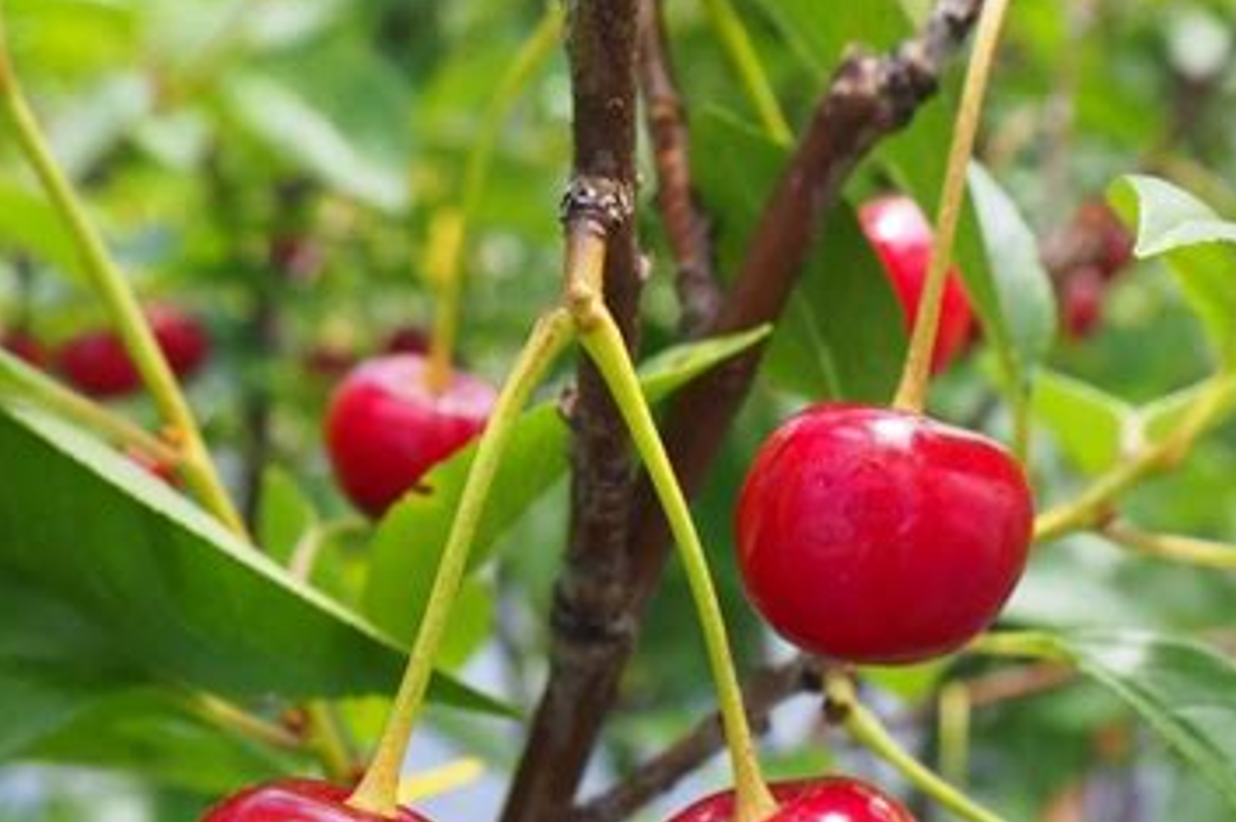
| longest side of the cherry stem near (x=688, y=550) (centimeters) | 3.4 |
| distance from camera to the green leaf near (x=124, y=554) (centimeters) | 24.4 |
